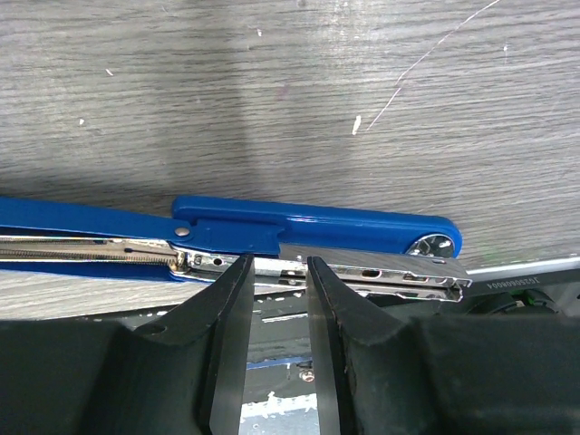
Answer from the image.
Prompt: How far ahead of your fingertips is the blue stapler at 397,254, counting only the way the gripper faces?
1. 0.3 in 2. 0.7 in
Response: 2

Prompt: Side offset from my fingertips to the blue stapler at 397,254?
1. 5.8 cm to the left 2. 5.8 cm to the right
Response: 2

